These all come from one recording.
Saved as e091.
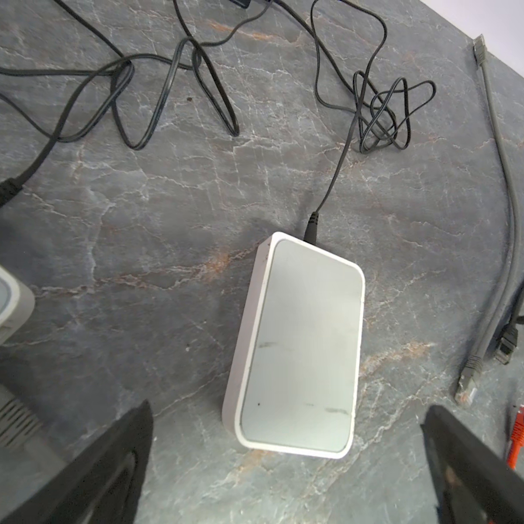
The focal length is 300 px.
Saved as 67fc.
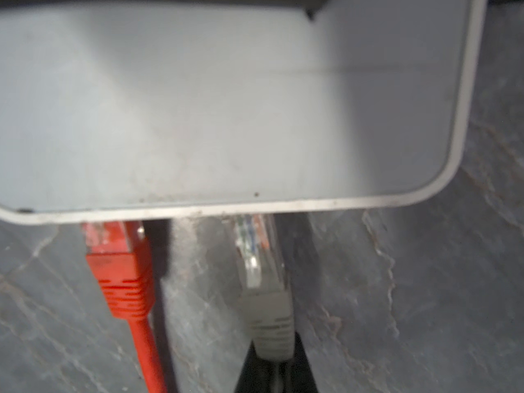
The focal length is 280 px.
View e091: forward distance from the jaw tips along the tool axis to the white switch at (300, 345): 6.3 cm
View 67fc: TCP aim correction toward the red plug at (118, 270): left 4.2 cm / up 3.4 cm
